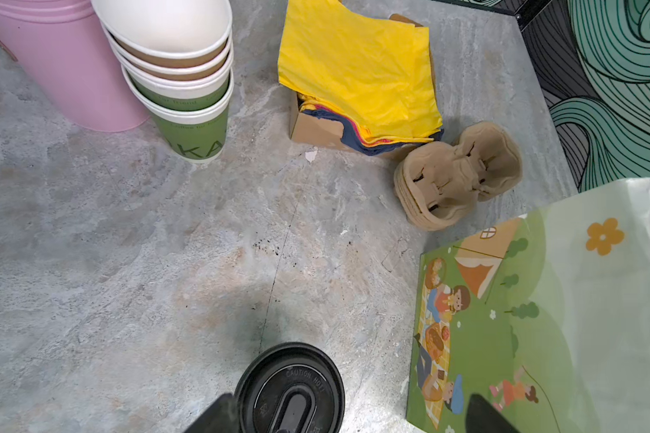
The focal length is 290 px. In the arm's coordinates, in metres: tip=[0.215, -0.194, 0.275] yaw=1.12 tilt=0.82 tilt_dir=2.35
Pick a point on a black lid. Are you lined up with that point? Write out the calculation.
Black lid: pixel (289, 391)
Where the gripper would land if it went straight down: (287, 360)
Gap right in the picture ≈ 0.002 m
Gap up in the picture ≈ -0.020 m
Picture right, in the arm's axes = (cos(yaw), sin(yaw)) = (cos(1.12), sin(1.12)) = (0.436, 0.900)
Picture up, in the arm's axes = (-sin(yaw), cos(yaw)) = (-0.900, 0.436)
Move = gap right · picture right + gap up · picture up = 0.002 · (0.436, 0.900) + (-0.020) · (-0.900, 0.436) = (0.019, -0.007) m
New position = tip + move = (0.215, -0.194) + (0.019, -0.007) = (0.234, -0.201) m
Distance to move = √(0.019² + (-0.007)²) = 0.02025 m
Lined up (within 0.02 m)? 0.02025 ≥ 0.02, so no
